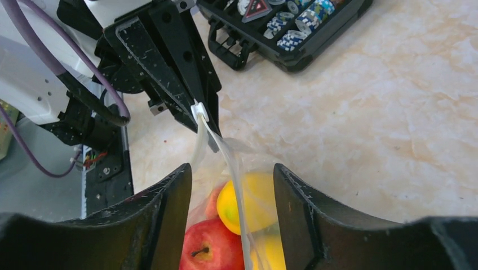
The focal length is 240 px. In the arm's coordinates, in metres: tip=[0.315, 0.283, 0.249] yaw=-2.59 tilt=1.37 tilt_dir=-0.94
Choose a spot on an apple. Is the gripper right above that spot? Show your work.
Apple: at (211, 252)
Spot straight below the gripper: (294, 223)
Gap right in the image: about -0.072 m
Gap up in the image: about -0.040 m
Image right, in the arm's axes = (cos(yaw), sin(yaw)) = (cos(-2.59), sin(-2.59)) = (-0.852, -0.524)
Image up, in the arm's axes = (-sin(yaw), cos(yaw)) = (0.524, -0.852)
Move = gap right * image right + gap up * image up = -0.072 * (-0.852, -0.524) + (-0.040) * (0.524, -0.852) = (0.040, 0.072) m
Goal = tip + move = (0.315, 0.283) + (0.040, 0.072) = (0.355, 0.355) m
Distance to move = sqrt(0.040^2 + 0.072^2) = 0.082 m
Lined up (within 0.02 m)? 0.082 >= 0.02, so no
